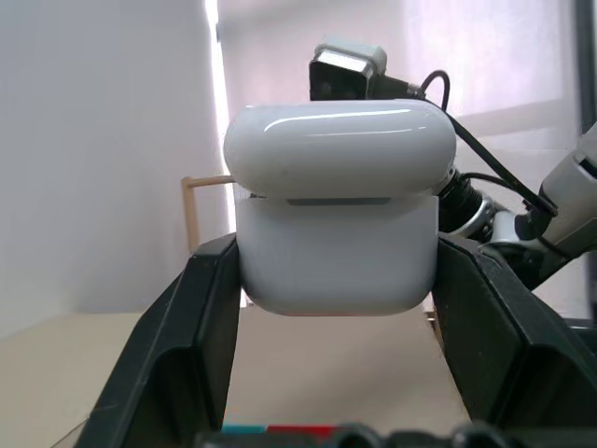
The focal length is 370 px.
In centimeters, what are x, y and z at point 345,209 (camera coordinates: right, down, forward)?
(1.1, -0.4, 8.6)

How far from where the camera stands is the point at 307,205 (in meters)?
0.086

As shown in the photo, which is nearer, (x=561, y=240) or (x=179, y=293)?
(x=179, y=293)

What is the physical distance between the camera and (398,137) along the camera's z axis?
7.2 centimetres

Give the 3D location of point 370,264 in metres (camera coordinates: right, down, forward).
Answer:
(0.017, 0.009, 0.087)

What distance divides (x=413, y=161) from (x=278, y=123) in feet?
0.092

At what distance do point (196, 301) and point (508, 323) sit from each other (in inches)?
2.14

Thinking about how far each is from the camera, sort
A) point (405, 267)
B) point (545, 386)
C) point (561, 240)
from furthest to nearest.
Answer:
point (561, 240)
point (405, 267)
point (545, 386)

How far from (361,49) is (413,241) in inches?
7.03

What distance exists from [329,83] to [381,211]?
0.163 metres

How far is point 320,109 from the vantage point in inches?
2.95

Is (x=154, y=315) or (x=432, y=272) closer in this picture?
(x=154, y=315)

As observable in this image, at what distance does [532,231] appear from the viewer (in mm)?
318

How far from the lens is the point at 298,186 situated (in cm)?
7.8

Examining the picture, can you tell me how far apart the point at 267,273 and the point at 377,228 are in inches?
1.12

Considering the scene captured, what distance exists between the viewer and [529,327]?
60 millimetres

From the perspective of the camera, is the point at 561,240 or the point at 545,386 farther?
the point at 561,240

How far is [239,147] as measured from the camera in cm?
7.5

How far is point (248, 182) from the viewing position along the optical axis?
78 mm

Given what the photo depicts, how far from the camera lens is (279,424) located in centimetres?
33.2

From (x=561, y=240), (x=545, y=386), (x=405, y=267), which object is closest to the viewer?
(x=545, y=386)

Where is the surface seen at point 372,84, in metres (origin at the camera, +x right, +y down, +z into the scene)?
(0.046, -0.089, 0.230)
